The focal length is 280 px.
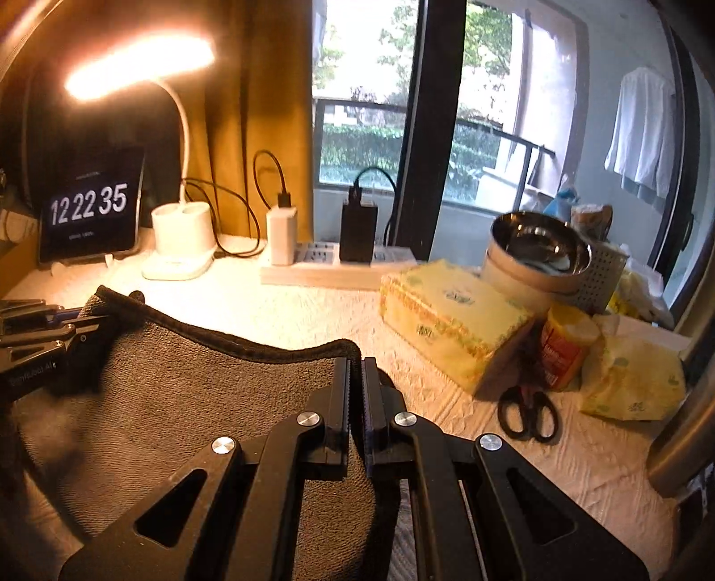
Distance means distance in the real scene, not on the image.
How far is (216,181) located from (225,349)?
0.267 m

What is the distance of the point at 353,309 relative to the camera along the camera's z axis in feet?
0.922

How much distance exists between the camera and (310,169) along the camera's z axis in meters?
0.318

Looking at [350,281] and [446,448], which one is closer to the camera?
[446,448]

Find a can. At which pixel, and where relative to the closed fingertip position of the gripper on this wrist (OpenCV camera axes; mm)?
[563, 344], offset (172, 7, 47)

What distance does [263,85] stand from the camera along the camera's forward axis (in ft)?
0.819

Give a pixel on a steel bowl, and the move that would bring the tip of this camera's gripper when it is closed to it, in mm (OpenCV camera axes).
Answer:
(540, 255), offset (202, -76, 120)

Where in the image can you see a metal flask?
(684, 439)

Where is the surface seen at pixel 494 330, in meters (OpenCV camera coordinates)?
(0.105, 0.028, 0.186)

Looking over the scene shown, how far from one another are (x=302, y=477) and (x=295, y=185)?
1.072ft

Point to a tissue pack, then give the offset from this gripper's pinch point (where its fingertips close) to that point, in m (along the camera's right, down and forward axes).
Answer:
(447,317), offset (0.069, -0.017, 0.069)

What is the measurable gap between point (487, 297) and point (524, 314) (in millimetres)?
37

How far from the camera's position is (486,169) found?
6.301 feet

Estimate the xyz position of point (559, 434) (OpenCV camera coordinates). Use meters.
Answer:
(0.166, 0.115, 0.154)

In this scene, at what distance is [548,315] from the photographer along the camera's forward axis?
0.197 meters

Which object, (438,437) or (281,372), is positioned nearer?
(438,437)

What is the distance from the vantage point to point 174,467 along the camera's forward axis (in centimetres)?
11.4

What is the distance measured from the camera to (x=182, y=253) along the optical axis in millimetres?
320

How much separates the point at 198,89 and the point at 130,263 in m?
0.267

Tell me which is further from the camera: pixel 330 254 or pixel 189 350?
pixel 330 254

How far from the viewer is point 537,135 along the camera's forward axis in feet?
5.244
